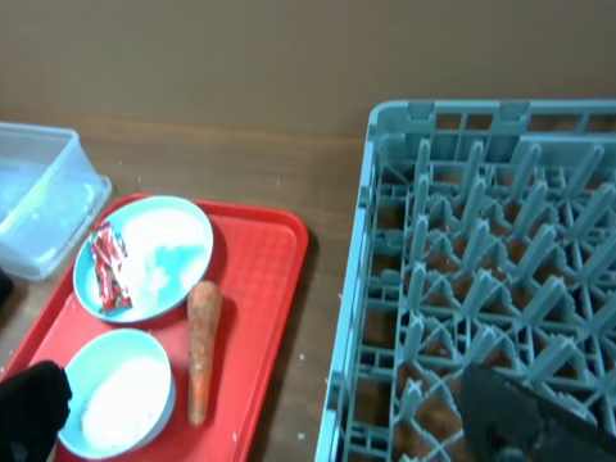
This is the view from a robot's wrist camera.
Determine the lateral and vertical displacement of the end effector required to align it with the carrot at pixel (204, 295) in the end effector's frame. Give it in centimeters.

6.3 cm to the left, 17.9 cm down

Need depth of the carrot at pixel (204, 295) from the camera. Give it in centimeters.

44.8 cm

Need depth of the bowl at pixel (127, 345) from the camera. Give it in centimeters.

43.4 cm

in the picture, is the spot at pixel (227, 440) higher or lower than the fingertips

lower

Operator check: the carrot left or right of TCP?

left

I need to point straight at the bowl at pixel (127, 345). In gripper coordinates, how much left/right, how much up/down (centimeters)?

14.2 cm to the left, 21.9 cm down

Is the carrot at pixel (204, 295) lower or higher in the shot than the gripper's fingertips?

higher

